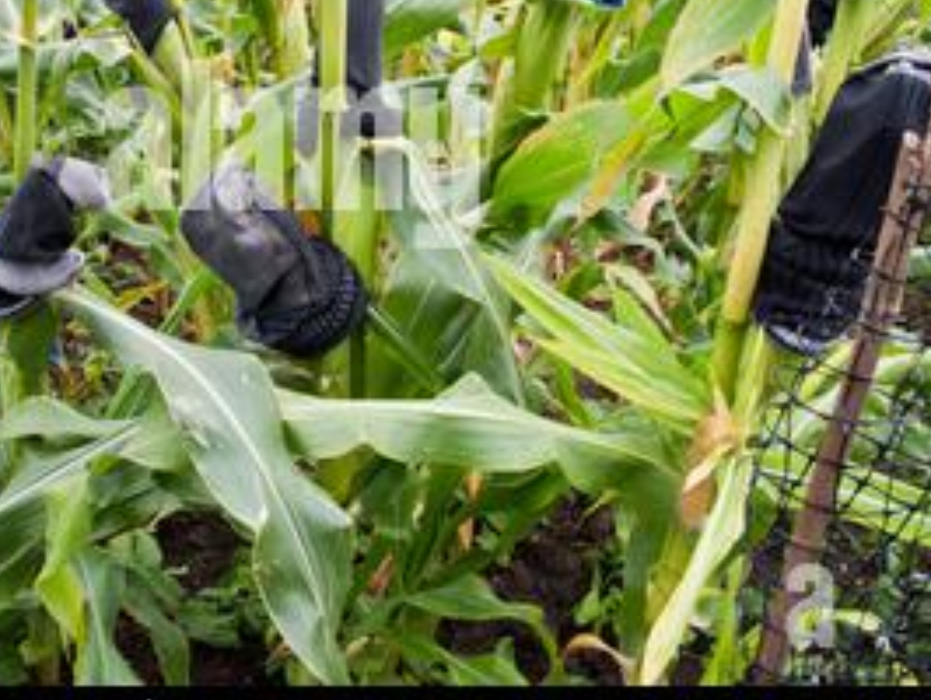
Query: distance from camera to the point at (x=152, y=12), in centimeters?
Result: That's 177.5 cm.
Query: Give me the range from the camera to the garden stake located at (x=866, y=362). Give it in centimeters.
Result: About 140.1 cm from the camera.
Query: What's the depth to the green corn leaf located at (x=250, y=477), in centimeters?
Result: Depth: 146.8 cm.
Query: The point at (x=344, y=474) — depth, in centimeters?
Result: About 174.6 cm.
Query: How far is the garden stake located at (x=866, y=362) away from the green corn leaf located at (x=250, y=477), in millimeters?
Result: ~547 mm
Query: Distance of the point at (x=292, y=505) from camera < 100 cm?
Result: No
